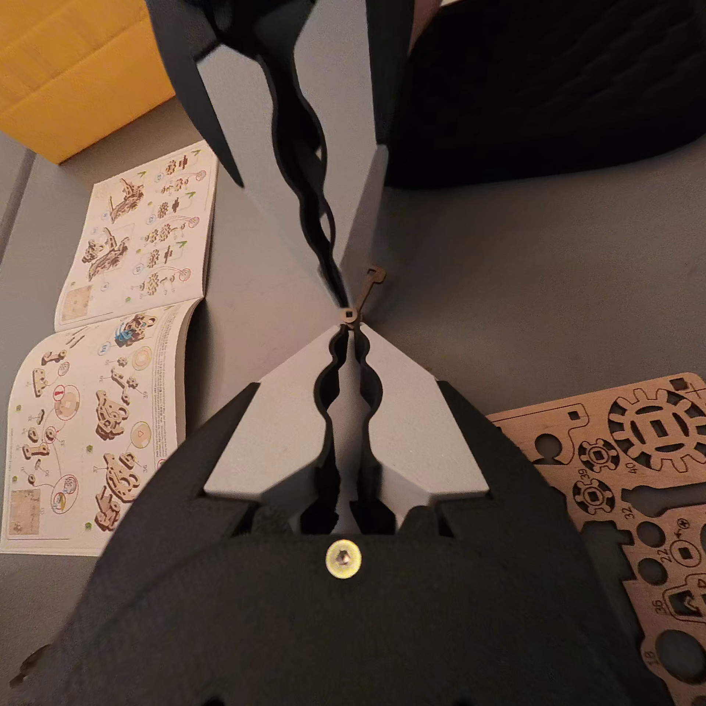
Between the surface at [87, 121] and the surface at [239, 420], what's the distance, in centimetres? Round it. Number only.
39
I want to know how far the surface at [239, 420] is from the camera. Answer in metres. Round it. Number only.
0.08
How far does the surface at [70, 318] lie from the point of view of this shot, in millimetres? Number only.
232
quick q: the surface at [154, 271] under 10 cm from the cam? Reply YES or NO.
NO
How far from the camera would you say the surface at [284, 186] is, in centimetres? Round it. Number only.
12
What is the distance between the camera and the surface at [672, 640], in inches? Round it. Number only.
4
